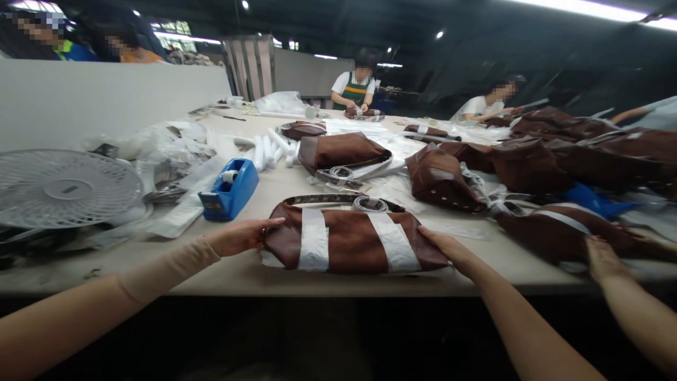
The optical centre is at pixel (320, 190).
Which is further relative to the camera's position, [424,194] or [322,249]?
[424,194]

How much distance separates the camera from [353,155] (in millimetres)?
583

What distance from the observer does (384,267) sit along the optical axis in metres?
0.278

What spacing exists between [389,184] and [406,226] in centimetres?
29.1

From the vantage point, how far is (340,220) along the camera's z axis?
35.9cm

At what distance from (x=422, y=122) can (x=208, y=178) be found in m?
1.926

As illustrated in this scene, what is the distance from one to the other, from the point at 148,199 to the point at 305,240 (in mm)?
381

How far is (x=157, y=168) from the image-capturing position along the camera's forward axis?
1.424 ft

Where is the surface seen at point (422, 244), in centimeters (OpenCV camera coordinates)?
(19.5, 13.7, 32.4)

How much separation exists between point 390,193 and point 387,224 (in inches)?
9.39

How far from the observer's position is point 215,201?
0.362 m

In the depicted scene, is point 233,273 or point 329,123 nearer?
point 233,273

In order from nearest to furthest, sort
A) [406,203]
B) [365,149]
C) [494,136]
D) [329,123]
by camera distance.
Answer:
1. [406,203]
2. [365,149]
3. [329,123]
4. [494,136]

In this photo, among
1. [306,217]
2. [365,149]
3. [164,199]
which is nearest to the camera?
[306,217]

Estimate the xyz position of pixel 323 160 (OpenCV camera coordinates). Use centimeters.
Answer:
(0.9, -13.0, 53.7)

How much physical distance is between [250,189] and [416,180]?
52.3 centimetres

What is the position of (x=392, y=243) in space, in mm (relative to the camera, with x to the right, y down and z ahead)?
(133, 128, 312)

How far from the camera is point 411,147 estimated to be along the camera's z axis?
921mm

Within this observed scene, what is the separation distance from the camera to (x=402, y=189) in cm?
58.9

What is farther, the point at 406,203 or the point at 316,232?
the point at 406,203

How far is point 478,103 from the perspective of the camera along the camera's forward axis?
5.924ft

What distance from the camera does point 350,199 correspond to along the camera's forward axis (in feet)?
1.623

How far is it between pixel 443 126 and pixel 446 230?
63.12 inches
